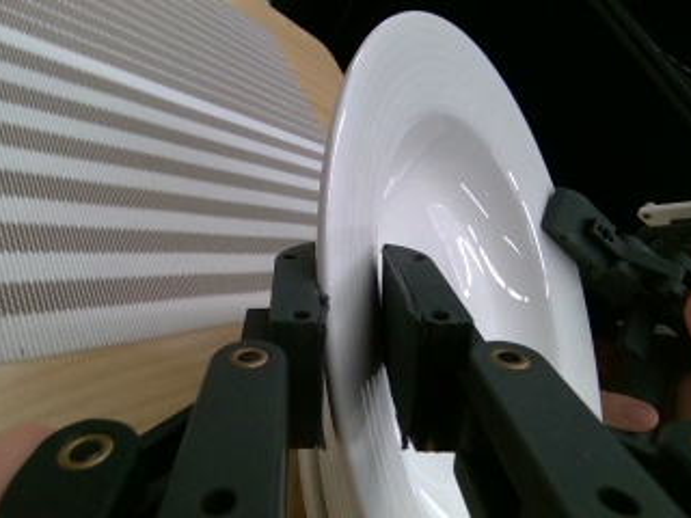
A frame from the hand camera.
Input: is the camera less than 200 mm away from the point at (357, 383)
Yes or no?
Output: yes
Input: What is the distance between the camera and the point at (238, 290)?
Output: 232 mm
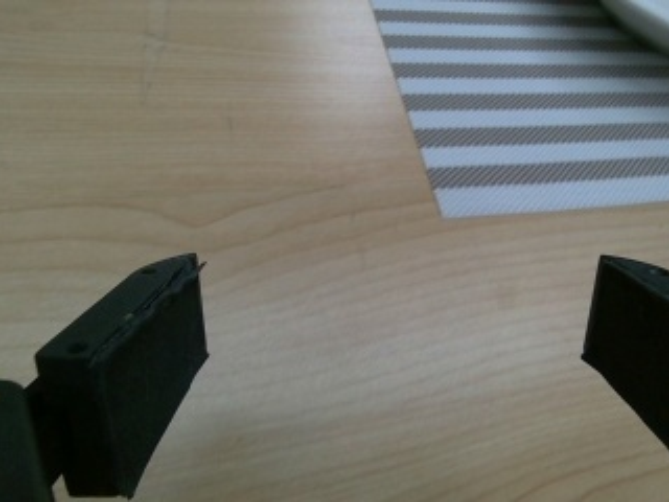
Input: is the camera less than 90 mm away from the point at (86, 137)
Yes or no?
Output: no
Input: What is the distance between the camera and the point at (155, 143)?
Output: 182 mm
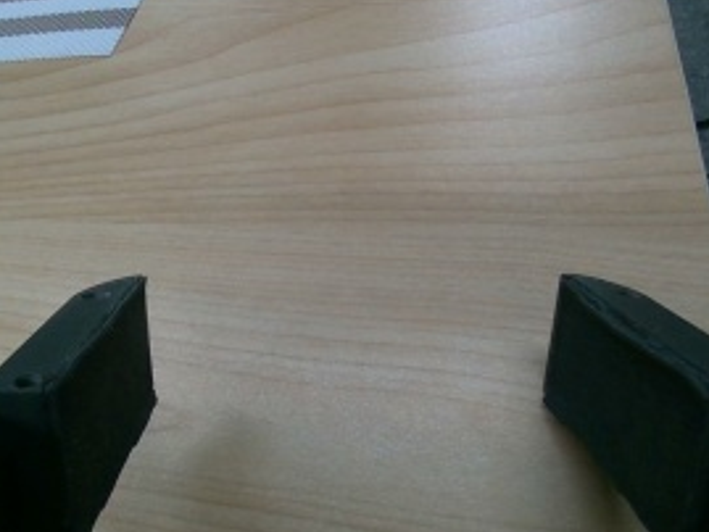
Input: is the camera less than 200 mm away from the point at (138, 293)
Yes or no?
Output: yes
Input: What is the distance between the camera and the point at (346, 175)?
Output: 145 mm
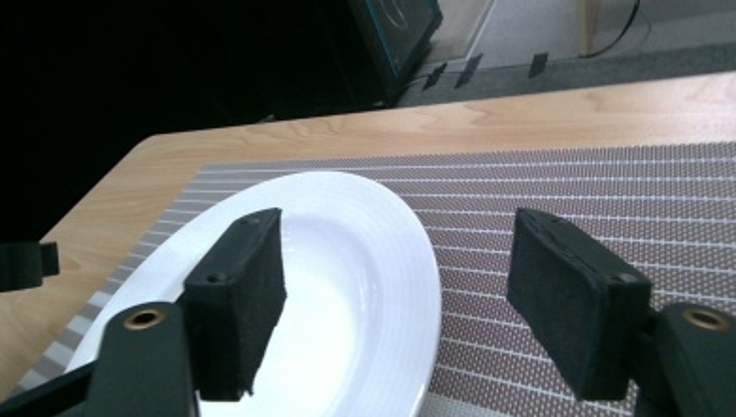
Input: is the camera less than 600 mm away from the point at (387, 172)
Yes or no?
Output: yes
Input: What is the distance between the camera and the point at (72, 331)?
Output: 308 mm
